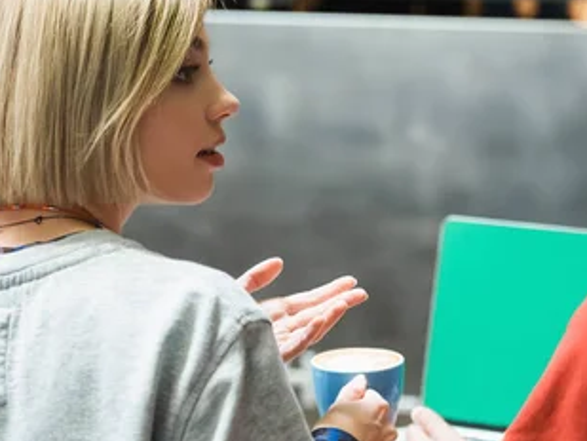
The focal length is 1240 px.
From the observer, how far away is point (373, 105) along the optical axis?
9.69 feet

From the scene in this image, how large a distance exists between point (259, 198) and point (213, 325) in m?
2.12

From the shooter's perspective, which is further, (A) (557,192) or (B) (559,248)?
(A) (557,192)

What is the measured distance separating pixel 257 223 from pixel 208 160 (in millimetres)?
1857

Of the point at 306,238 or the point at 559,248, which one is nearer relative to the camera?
the point at 559,248

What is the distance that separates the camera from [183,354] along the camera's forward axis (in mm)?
956

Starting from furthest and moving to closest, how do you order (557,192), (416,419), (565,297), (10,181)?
1. (557,192)
2. (565,297)
3. (416,419)
4. (10,181)

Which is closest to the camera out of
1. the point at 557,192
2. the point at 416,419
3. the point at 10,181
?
the point at 10,181

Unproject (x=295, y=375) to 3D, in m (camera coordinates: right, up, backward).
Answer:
(0.00, -0.34, -2.72)

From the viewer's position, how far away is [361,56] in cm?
295

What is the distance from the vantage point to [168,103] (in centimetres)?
111

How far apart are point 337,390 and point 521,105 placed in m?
1.45

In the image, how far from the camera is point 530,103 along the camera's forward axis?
2.85 meters

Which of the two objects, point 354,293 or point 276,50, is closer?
point 354,293

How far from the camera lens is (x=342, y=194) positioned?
3.02 metres

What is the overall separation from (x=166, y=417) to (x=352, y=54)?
2.08 meters

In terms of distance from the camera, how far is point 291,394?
100 centimetres

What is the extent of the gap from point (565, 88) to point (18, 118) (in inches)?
77.8

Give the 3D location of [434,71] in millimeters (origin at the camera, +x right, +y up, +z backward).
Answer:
(327, 347, -2895)

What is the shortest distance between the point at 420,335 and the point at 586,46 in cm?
80

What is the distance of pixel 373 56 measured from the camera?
294cm

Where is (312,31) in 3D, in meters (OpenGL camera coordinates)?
(0.05, 0.45, -2.98)

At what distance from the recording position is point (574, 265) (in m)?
1.99
